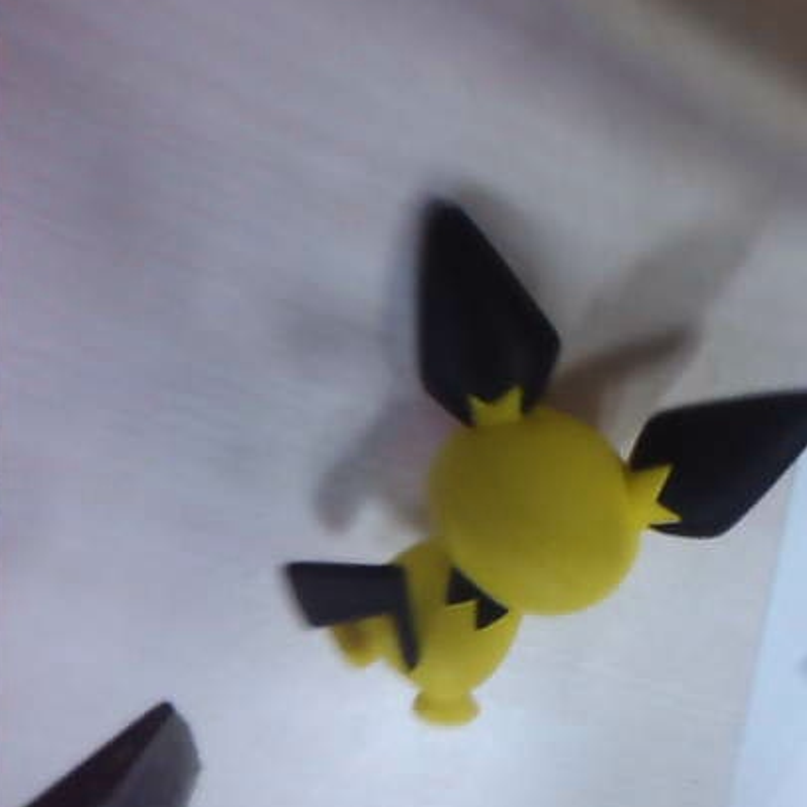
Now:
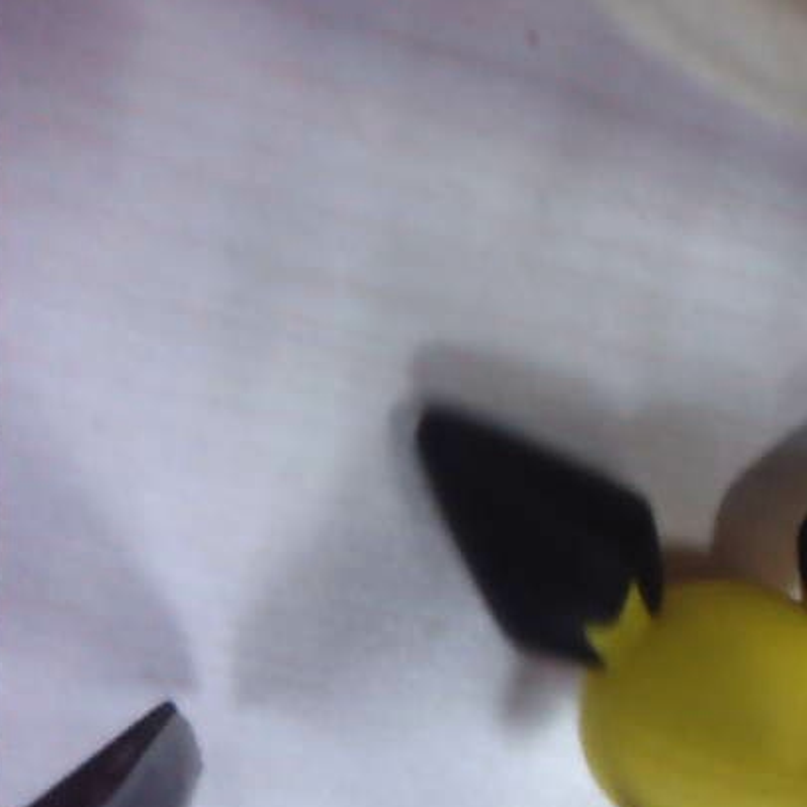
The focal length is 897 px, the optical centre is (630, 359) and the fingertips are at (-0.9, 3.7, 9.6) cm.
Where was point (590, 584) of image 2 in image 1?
[495, 372]
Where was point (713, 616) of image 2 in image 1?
[558, 436]
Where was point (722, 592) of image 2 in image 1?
[573, 425]
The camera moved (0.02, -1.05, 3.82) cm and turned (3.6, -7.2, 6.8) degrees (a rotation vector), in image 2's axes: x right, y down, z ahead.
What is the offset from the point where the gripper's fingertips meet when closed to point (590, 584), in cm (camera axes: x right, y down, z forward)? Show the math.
Same point in image 1: (495, 372)
Lens distortion: small
Without the rotation = (495, 372) rotated by (-3.6, 7.2, -6.8) degrees = (614, 437)
Parallax in y = 437 - 584 = -147 px
Pixels from centre = 437 - 359 = 78 px
Depth = (focal length * move down - pixels from centre * move ahead) / parallax = (897 * (-1.05) - 78 * 3.82) / (-147) = (-941.85 - 297.96) / (-147) = -1239.81 / (-147) = 8.4 cm
Right of the camera = (x - centre x) * depth / focal length = (590 - 630) * 8.4 / 897 = -0.4 cm
Down from the camera = (y - centre y) * depth / focal length = (584 - 359) * 8.4 / 897 = 2.1 cm
Offset = (right, down, depth) - fingertips = (-0.4, 2.1, 8.4) - (-0.9, 3.7, 9.6) = (0.5, -1.6, -1.2) cm
Would the fingertips close on that exact spot? no
